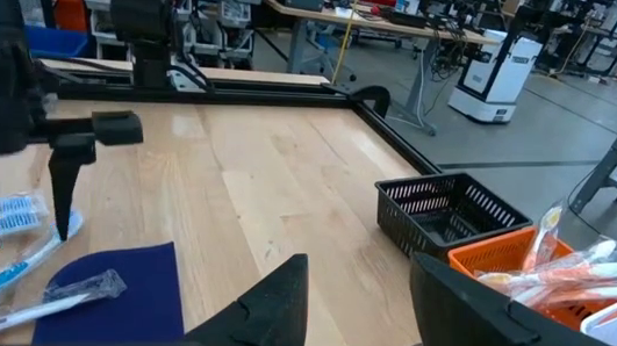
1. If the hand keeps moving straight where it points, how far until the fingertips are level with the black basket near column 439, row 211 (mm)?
About 366 mm
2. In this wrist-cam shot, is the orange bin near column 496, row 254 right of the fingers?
Yes
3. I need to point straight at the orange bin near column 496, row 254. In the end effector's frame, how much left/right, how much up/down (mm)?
Right: 167 mm, down: 127 mm
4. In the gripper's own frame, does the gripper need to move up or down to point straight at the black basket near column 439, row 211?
Down
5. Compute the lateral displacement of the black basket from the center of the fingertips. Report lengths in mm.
Right: 145 mm
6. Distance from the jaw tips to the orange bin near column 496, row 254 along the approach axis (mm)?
About 243 mm
